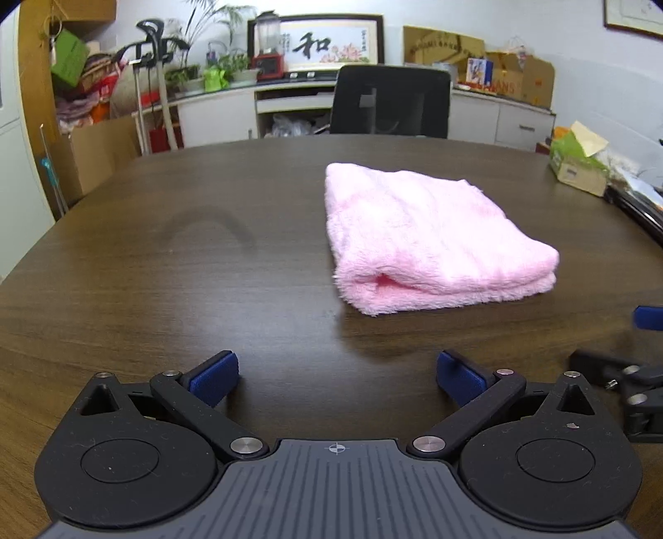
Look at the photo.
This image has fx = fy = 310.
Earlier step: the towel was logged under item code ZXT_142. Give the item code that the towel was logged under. ZXT_142
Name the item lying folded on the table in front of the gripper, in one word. towel
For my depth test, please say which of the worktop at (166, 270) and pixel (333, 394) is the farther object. the worktop at (166, 270)
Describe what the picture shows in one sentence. A black gripper with blue finger pads faces a folded pink fluffy towel on a dark wooden table, with a black chair and a cluttered white cabinet behind it.
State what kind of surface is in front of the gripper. a dark brown wooden table
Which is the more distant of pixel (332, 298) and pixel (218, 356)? pixel (332, 298)
